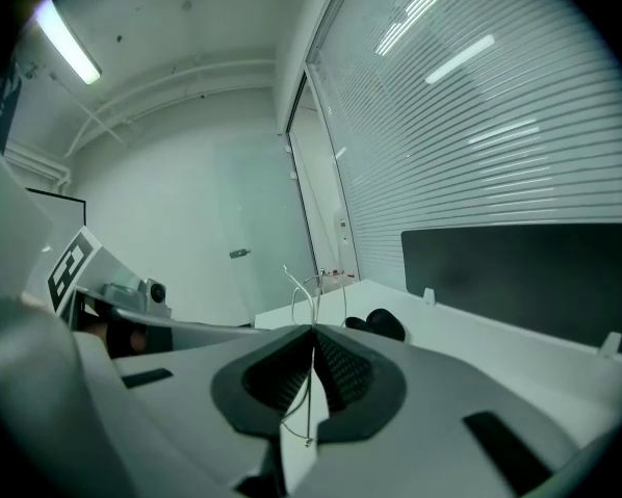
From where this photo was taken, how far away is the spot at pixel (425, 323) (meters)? 0.341 meters.
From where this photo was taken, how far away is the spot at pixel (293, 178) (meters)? 1.625 meters.
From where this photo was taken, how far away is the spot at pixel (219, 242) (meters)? 1.486 meters.
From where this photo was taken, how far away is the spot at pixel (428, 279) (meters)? 0.411 meters.
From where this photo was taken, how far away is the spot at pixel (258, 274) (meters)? 1.563 meters.
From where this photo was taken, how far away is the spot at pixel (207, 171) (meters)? 1.435 meters.
